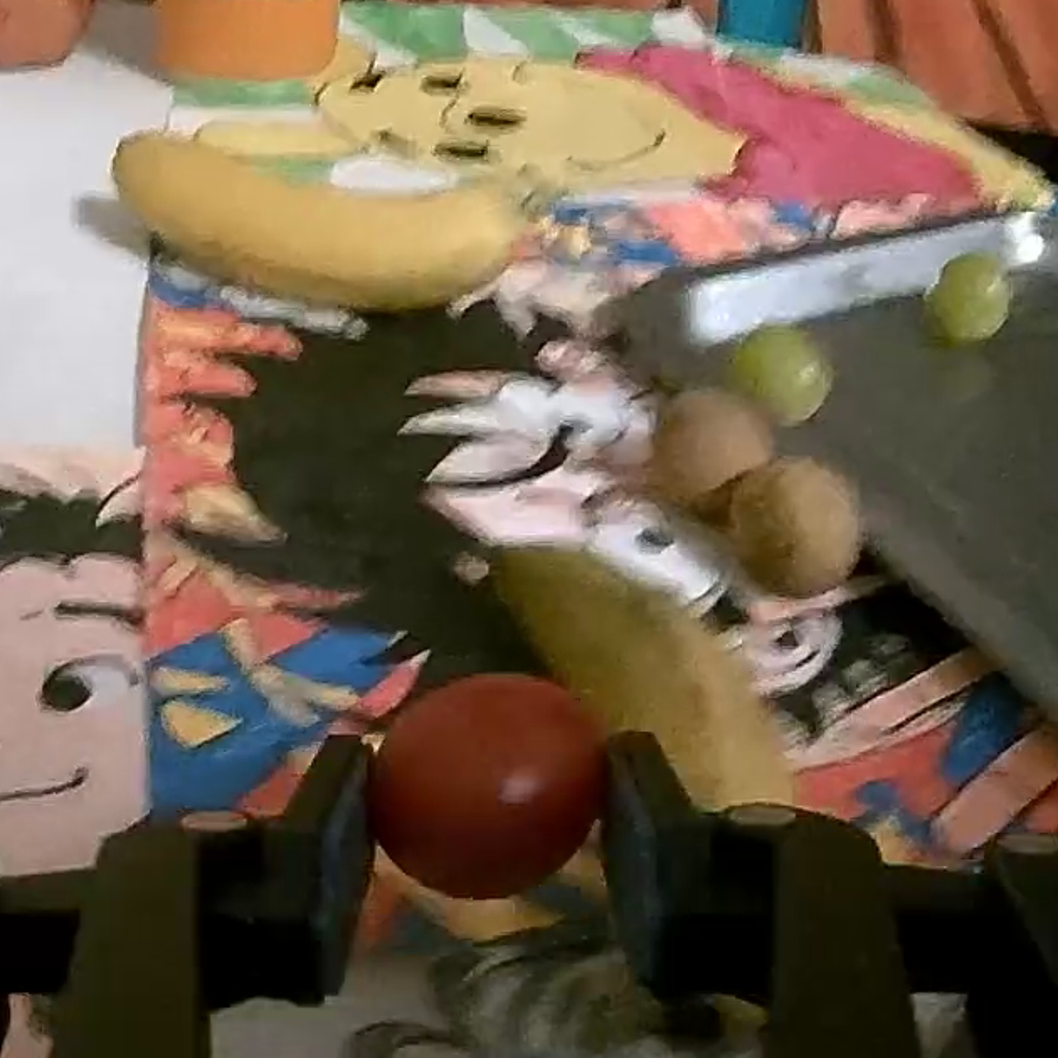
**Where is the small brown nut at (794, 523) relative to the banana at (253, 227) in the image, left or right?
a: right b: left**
a

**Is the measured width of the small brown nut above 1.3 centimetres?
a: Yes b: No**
a

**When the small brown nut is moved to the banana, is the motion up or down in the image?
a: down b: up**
b

